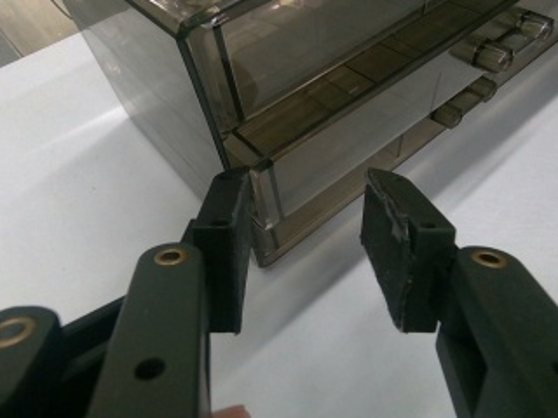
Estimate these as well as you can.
The scene depth at the surface at x=131, y=28 is 9 centimetres.
In this image, the depth of the surface at x=292, y=235 is roughly 16 centimetres.
Along the camera's viewing axis, the surface at x=389, y=366 is 13 centimetres out.
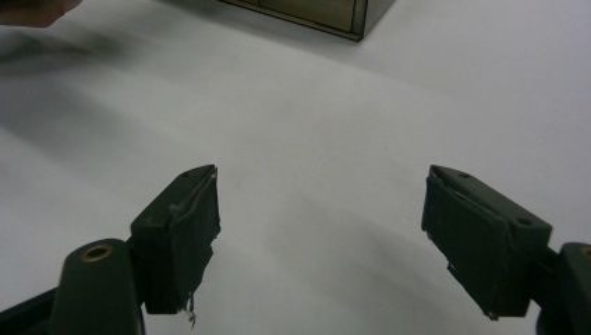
The scene depth at the surface at x=535, y=43 is 19 centimetres.
In this image, the depth of the surface at x=38, y=81 is roughly 19 centimetres.
Along the camera's viewing axis, the surface at x=339, y=253 is 12 centimetres out.
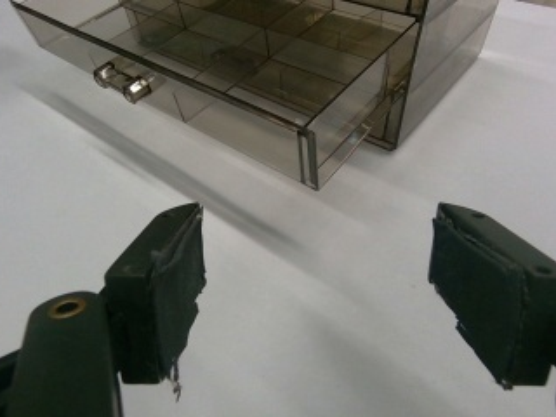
The scene depth at the surface at x=256, y=152 is 16 centimetres.
In this image, the depth of the surface at x=546, y=73 is roughly 25 centimetres.
Along the camera's viewing axis, the surface at x=353, y=362 is 14 centimetres out.
